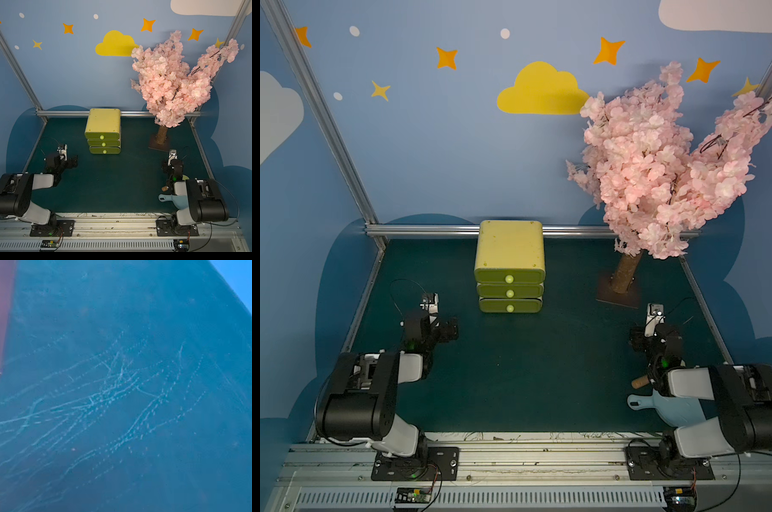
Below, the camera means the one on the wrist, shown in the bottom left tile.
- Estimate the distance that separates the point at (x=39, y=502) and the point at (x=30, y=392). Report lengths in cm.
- 5.9 cm
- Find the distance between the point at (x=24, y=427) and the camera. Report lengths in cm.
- 16.6 cm
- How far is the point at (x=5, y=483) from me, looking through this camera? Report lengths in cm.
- 14.6 cm
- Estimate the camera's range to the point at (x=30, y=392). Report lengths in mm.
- 180 mm
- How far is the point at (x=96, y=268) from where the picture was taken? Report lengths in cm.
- 27.4 cm
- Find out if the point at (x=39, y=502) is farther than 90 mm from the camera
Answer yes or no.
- Yes
